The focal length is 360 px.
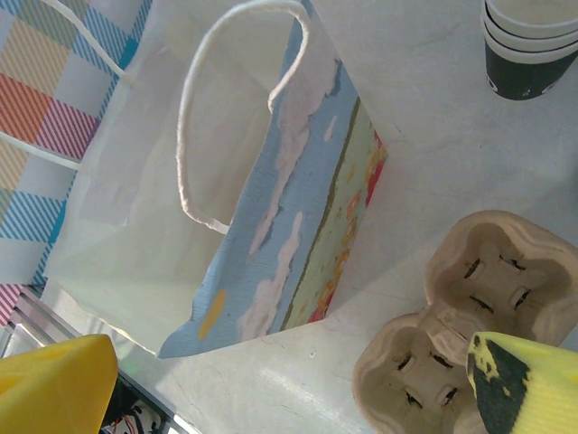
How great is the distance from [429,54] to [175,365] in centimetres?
51.9

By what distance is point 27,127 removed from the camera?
59.5 centimetres

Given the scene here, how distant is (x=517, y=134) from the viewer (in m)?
0.363

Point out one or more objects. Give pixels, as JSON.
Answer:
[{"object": "white string handle", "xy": [181, 118]}]

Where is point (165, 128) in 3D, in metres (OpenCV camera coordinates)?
(-0.092, -0.069, 0.275)

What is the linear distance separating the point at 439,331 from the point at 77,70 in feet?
2.320

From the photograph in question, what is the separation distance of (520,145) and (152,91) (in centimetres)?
35.3

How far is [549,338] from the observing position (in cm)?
26.0

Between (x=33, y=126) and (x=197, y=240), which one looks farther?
(x=33, y=126)

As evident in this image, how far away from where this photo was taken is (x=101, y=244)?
0.256 metres

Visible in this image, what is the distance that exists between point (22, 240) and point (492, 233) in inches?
29.38

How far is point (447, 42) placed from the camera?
1.346ft

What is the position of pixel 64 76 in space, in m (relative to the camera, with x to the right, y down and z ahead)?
(-0.389, -0.250, 0.620)

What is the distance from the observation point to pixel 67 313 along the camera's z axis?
2.003 feet

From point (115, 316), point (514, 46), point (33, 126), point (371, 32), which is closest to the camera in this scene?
point (115, 316)

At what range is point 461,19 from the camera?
1.337ft

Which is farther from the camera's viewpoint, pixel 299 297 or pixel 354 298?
pixel 354 298

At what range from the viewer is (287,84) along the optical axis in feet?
0.591
